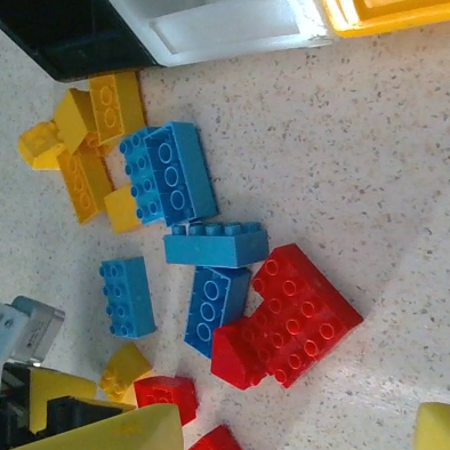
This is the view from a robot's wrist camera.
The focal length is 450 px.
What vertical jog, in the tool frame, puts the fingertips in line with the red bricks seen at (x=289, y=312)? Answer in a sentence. The up/down offset of the red bricks seen at (x=289, y=312) from the tool axis, in gripper coordinates, is 3 inches down.
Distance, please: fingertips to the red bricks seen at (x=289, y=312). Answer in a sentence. The Euclidean distance from the gripper fingertips to the red bricks seen at (x=289, y=312) is 7 inches.
